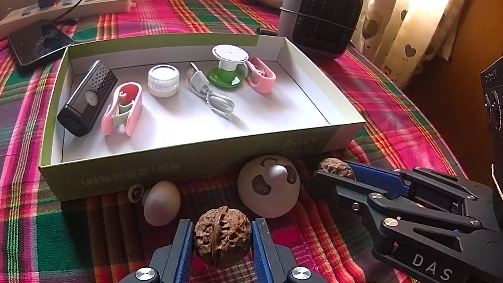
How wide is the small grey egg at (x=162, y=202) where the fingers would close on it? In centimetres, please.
2.0 cm.
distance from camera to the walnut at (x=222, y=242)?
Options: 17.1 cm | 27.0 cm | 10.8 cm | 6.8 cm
10.8 cm
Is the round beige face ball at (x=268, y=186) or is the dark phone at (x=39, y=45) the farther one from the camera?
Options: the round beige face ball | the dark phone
the dark phone
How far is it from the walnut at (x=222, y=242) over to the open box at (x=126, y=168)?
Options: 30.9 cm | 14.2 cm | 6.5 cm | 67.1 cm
6.5 cm
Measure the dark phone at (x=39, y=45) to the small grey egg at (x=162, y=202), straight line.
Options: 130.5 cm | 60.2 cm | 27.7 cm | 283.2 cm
27.7 cm
